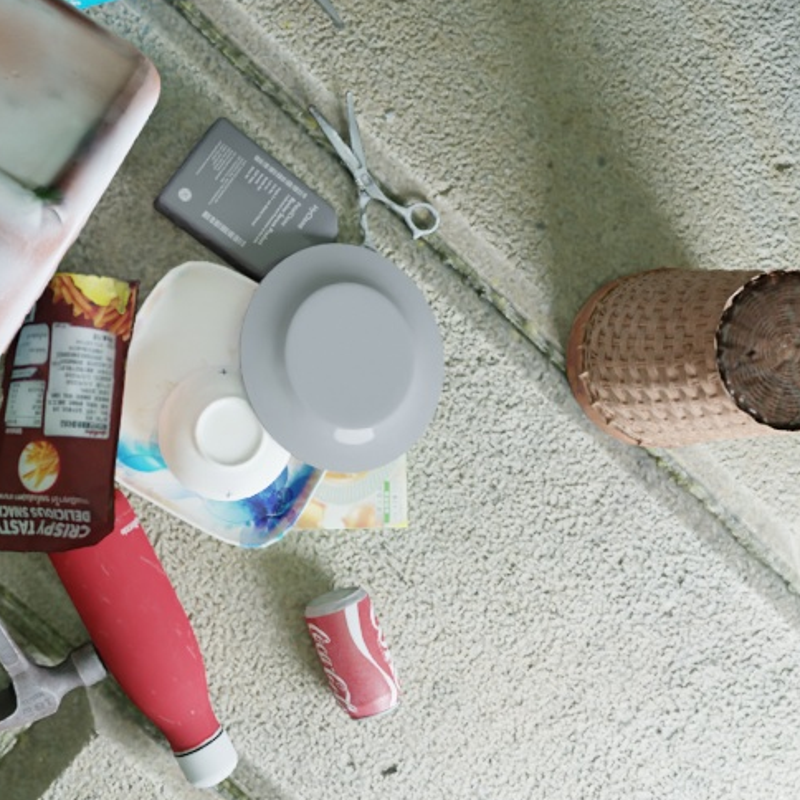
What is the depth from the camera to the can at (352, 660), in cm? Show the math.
Edge pixels: (331, 590), (374, 716)
True size parallel to the image plane ≈ 10.5 cm
Size in pixels = sqrt((374 - 331)^2 + (716 - 590)^2) = 133 px
Focal length ≈ 1520 px
Distance = focal length * true size / size in pixels = 1520 * 10.5 / 133 = 120.0 cm
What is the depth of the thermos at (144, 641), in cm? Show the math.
Edge pixels: (96, 543), (217, 784)
True size parallel to the image plane ≈ 20.6 cm
Size in pixels = sqrt((217 - 96)^2 + (784 - 543)^2) = 270 px
Distance = focal length * true size / size in pixels = 1520 * 20.6 / 270 = 116.0 cm
